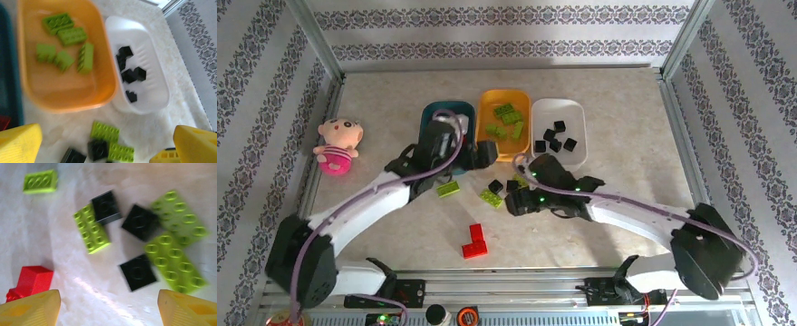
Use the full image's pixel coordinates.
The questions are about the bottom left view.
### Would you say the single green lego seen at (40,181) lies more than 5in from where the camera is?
yep

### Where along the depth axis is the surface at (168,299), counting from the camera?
~3.1in

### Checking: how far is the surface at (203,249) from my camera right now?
~5.6in

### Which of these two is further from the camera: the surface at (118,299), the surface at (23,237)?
the surface at (23,237)

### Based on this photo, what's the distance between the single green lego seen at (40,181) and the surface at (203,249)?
~10.1in

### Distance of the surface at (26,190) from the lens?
~8.9in

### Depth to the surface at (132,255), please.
~6.6in

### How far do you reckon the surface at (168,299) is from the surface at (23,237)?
~9.9in

